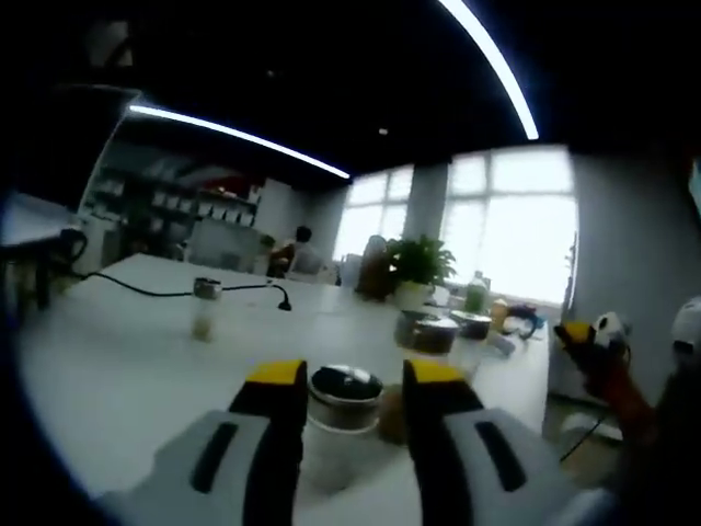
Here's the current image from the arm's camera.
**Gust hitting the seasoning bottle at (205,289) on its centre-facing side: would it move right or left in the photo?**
left

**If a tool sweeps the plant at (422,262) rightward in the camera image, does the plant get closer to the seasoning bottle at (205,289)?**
no

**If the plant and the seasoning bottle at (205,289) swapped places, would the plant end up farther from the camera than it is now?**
no

